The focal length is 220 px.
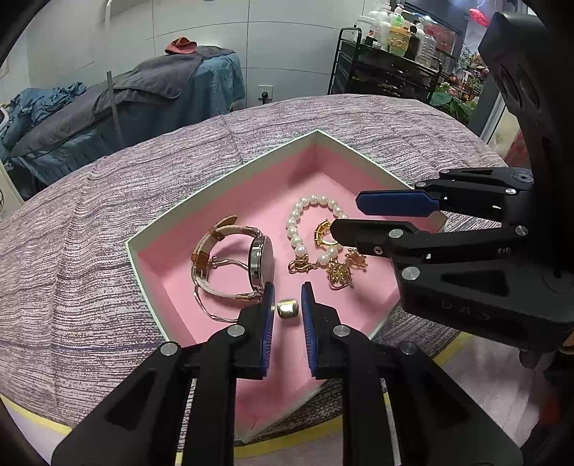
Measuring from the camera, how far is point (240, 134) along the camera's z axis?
0.911 ft

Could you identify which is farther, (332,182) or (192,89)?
(192,89)

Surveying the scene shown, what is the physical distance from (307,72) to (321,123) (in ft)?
3.375

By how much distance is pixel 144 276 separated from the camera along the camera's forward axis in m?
0.125

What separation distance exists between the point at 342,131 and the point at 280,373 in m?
0.298

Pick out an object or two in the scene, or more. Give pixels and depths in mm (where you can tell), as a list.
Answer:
- box [230, 176]: 164 mm
- small gold ring [288, 308]

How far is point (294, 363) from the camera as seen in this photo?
5.15 inches

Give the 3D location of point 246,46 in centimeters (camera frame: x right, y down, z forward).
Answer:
(-21.9, -102.1, 88.2)

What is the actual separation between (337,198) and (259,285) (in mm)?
121

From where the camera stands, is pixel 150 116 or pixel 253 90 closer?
pixel 150 116

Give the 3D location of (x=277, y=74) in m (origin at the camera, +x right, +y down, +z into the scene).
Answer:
(-0.051, -0.901, 1.028)

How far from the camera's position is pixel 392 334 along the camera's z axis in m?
0.138

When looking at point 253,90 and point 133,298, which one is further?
point 253,90

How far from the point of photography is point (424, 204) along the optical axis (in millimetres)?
115

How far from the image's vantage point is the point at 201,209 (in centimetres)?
16.3

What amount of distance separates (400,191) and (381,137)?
196 millimetres

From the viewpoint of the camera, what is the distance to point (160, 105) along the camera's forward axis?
53.3 centimetres

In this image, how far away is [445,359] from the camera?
0.119 m
